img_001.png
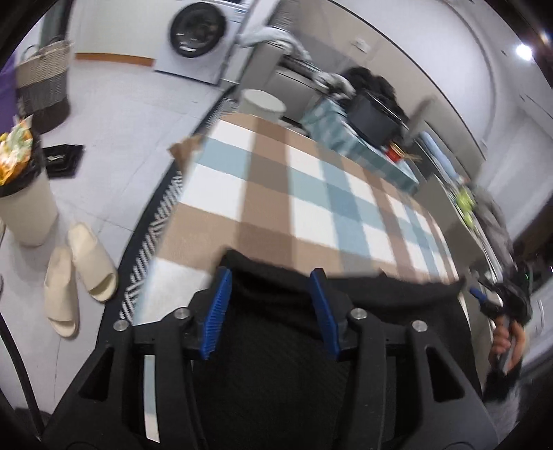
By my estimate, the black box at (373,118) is 0.977 m from the camera.
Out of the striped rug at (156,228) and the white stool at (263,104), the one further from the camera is the white stool.
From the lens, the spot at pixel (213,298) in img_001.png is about 0.087 m away.
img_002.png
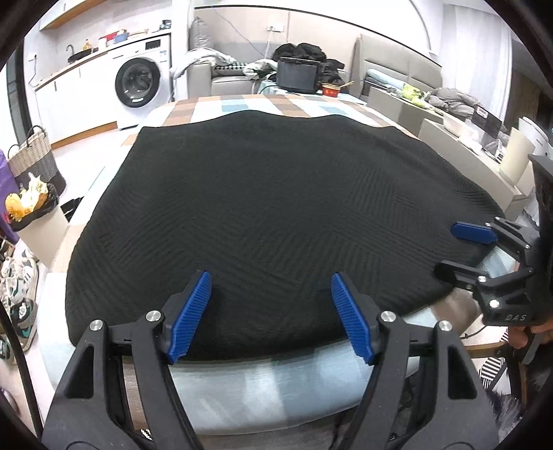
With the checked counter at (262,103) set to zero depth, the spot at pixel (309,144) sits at -0.281 m.
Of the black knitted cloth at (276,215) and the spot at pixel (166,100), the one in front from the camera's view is the black knitted cloth at (276,215).
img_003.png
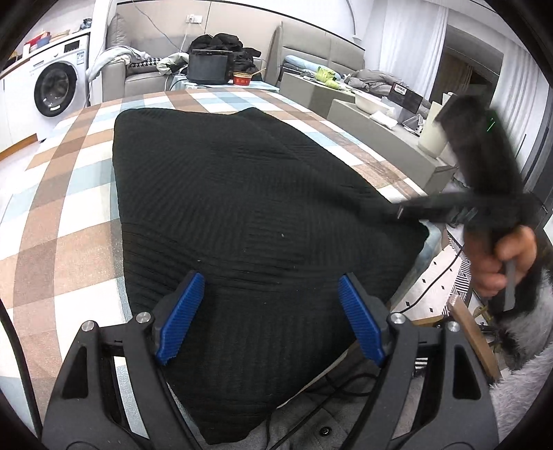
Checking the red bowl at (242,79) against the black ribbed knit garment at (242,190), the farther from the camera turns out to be the red bowl.
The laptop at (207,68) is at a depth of 1.073 m.
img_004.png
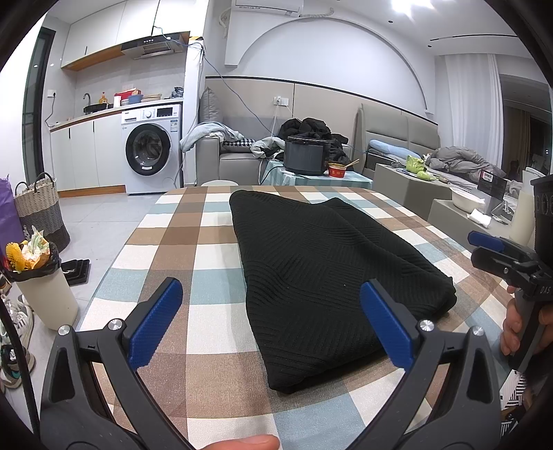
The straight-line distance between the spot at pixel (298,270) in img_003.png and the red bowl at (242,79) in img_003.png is 1.471 m.
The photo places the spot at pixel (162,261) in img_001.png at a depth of 0.177 m.
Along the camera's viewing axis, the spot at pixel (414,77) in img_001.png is 1.592 m out.
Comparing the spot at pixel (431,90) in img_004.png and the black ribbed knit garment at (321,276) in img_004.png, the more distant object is the spot at pixel (431,90) in img_004.png.
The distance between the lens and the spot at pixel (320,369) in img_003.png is 0.103 m.
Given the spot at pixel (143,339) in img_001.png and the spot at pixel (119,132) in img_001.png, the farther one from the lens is the spot at pixel (119,132) in img_001.png.
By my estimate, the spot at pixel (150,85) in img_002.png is 1.626 m from the camera.
